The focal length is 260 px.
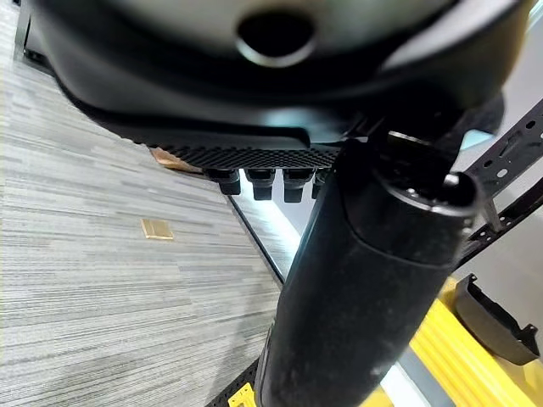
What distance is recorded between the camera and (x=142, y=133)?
0.208ft

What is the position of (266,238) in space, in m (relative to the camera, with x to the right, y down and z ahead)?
(-0.080, 0.121, 1.351)

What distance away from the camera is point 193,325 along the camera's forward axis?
766 mm

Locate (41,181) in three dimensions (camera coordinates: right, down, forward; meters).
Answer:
(-0.774, -0.115, 0.818)

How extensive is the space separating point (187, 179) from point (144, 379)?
1.00 metres

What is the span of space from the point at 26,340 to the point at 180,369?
327mm

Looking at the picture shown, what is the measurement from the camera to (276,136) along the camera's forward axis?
64mm

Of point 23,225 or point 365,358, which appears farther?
point 23,225

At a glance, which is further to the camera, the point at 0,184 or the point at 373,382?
the point at 0,184

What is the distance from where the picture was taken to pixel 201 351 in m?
0.72

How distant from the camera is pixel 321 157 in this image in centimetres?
8.1

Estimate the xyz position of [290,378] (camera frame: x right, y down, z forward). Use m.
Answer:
(0.003, 0.061, 0.097)

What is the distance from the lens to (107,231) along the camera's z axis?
32.82 inches

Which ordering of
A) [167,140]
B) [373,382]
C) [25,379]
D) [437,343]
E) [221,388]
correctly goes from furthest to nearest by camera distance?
[221,388], [25,379], [437,343], [373,382], [167,140]

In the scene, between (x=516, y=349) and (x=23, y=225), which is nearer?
(x=516, y=349)

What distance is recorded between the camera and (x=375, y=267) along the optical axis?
0.07 meters

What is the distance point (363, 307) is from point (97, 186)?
1.13 metres

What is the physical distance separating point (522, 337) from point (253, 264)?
3.017 ft

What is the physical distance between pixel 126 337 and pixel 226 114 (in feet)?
2.49

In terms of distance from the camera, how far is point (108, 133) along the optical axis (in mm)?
1249

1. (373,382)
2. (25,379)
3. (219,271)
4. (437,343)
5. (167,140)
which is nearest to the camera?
(167,140)

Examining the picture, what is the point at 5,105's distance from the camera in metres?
0.96

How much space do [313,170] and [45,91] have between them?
1.64 meters
